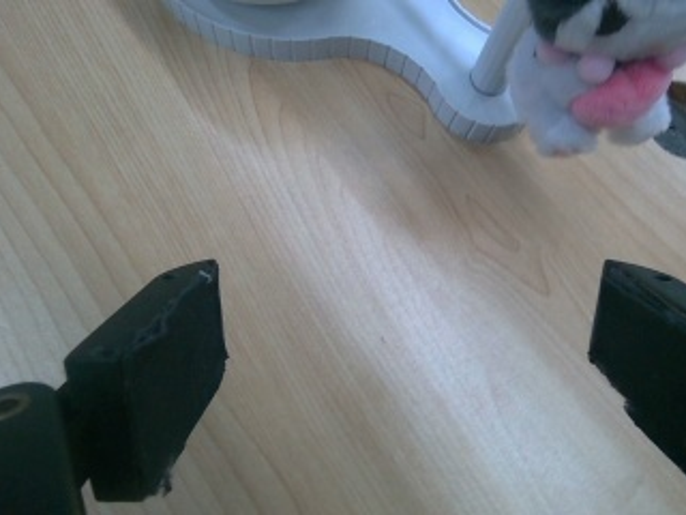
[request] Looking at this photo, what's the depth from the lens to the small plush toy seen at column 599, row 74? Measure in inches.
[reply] 5.5 in
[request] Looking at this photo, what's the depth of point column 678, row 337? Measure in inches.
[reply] 2.8 in
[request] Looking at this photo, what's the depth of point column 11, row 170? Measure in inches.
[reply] 8.9 in
